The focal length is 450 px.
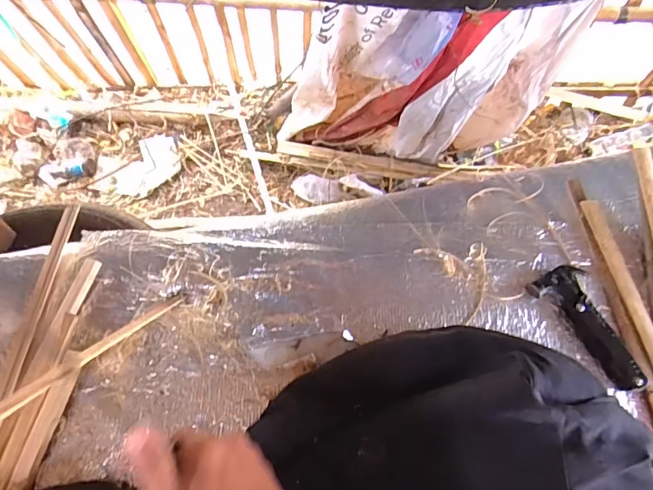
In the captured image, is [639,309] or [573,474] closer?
[573,474]

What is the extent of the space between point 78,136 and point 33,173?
0.172 meters

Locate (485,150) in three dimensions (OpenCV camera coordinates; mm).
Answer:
(479, -285, 1347)

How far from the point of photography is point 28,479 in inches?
18.72

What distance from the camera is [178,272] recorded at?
572mm

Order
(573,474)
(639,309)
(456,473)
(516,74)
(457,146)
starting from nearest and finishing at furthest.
1. (573,474)
2. (456,473)
3. (639,309)
4. (516,74)
5. (457,146)

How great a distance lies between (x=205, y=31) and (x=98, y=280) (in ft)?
3.160

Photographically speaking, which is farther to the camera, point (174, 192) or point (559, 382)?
point (174, 192)

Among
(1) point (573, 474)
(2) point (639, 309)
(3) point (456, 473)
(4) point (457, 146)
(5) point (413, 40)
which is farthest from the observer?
(4) point (457, 146)

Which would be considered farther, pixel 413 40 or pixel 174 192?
pixel 174 192

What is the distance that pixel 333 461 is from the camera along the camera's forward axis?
1.595ft

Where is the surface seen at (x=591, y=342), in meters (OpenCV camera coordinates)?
(0.325, 0.119, 0.556)

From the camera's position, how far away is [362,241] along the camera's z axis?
0.600 metres

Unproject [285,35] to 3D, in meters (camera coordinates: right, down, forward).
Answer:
(-0.120, -0.615, 1.296)

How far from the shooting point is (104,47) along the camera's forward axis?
129.7 cm

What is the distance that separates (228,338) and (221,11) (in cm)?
99.4

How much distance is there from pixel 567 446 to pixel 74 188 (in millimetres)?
1404

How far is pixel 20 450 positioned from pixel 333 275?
15.39 inches

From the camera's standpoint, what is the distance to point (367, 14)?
0.882 m

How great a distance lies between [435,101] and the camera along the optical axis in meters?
1.051

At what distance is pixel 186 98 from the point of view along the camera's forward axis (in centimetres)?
148.8

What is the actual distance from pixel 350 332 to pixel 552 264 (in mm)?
284

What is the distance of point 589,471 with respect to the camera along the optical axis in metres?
0.372
